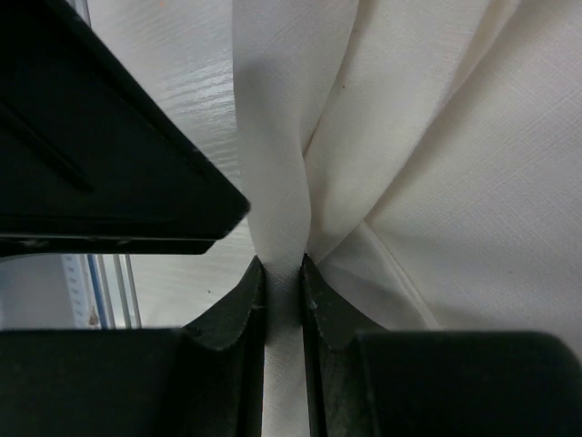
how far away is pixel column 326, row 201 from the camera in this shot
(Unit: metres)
Roughly 0.135 metres.
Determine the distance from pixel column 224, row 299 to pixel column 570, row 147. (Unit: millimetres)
Roughly 102 millimetres.
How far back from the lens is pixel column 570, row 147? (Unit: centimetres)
Roughly 9.0 centimetres.
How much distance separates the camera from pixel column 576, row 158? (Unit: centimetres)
Roughly 9.0 centimetres.
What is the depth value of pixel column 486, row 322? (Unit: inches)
Roughly 4.4 inches.
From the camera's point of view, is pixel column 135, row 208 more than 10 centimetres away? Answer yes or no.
No.
